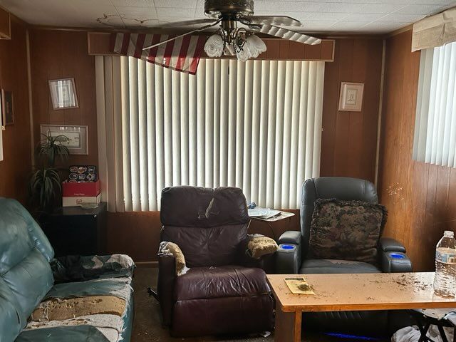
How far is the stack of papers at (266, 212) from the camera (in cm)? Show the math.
Endpoints: (247, 210), (279, 213)
Actual span ≈ 30.0 cm
Span in pixels = sqrt((279 - 247)^2 + (213 - 210)^2) = 32 px
Focal length ≈ 440 px
Depth = focal length * actual span / span in pixels = 440 * 30.0 / 32 = 412.5 cm
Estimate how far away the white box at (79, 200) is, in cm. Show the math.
Endpoints: (62, 202), (100, 199)
Actual span ≈ 36.2 cm
Span in pixels = sqrt((100 - 62)^2 + (202 - 199)^2) = 38 px
Depth = focal length * actual span / span in pixels = 440 * 36.2 / 38 = 419.2 cm
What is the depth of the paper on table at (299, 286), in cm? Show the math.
Endpoints: (284, 278), (314, 294)
Actual span ≈ 19.8 cm
Span in pixels = sqrt((314 - 284)^2 + (294 - 278)^2) = 34 px
Depth = focal length * actual span / span in pixels = 440 * 19.8 / 34 = 256.2 cm
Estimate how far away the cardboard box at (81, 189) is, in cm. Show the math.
Endpoints: (62, 189), (100, 188)
Actual span ≈ 35.7 cm
Span in pixels = sqrt((100 - 62)^2 + (189 - 188)^2) = 38 px
Depth = focal length * actual span / span in pixels = 440 * 35.7 / 38 = 413.4 cm
